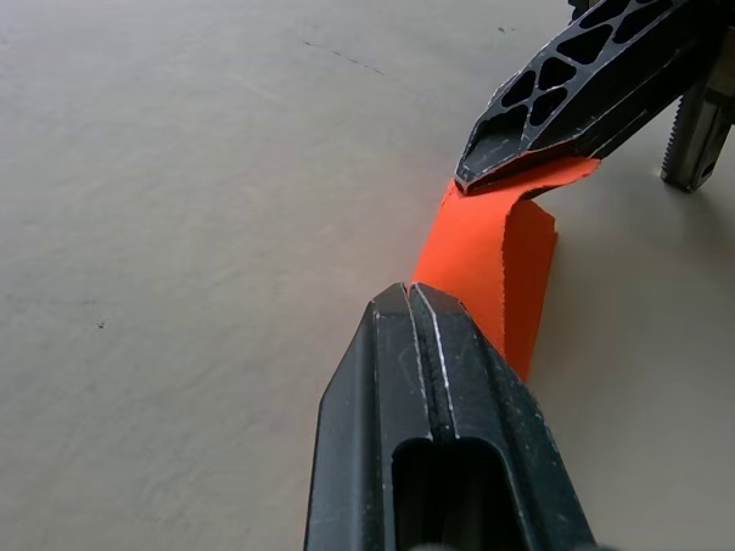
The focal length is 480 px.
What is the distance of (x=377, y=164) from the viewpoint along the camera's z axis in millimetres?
154

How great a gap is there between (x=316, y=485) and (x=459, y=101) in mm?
156

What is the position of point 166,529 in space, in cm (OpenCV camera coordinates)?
(-4.0, 5.0, 9.5)

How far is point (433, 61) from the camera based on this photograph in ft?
0.614

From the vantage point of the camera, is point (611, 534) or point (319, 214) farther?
point (319, 214)

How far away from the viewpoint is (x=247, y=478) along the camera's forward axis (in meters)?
0.102

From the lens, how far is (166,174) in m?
0.138

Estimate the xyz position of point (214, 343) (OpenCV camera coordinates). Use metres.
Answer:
(-0.037, 0.016, 0.116)

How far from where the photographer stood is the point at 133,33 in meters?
0.163

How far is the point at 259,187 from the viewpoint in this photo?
0.141m

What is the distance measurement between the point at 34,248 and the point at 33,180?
0.022m

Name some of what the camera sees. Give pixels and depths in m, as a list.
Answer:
- paper [484, 256]: 0.108 m

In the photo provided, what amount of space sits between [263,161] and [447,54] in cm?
9.5

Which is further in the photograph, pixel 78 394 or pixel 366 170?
pixel 366 170

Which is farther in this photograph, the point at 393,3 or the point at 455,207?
the point at 393,3

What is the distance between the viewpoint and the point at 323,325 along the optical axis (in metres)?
0.123

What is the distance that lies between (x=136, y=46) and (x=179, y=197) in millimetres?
66

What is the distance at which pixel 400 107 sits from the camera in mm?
170
